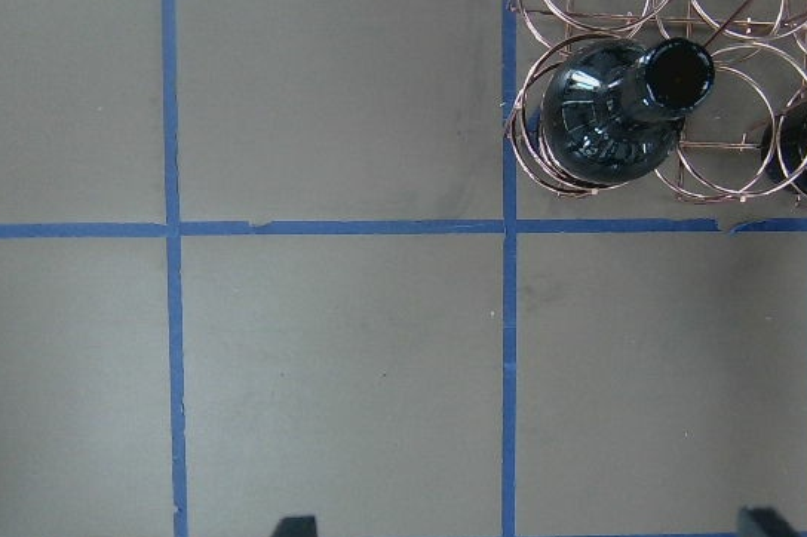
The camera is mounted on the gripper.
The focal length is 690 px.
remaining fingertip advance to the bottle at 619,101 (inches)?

5.6 in

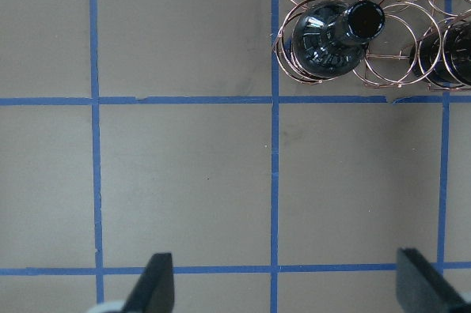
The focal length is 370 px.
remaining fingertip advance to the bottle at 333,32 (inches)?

5.6 in

